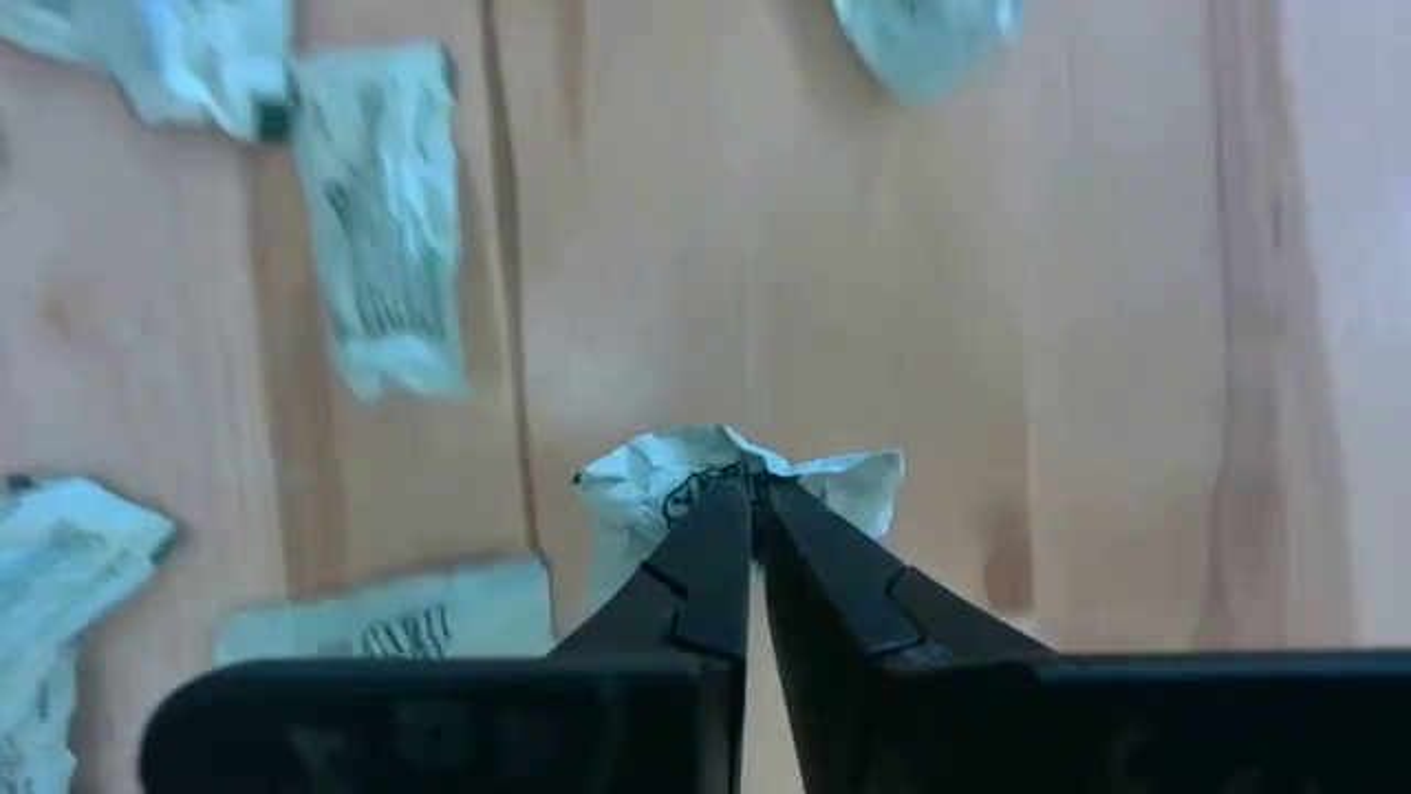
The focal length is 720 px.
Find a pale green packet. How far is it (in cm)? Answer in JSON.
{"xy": [375, 146], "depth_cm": 11.4}
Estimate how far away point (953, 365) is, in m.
0.121
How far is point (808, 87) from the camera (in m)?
0.118
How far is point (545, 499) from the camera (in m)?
0.123
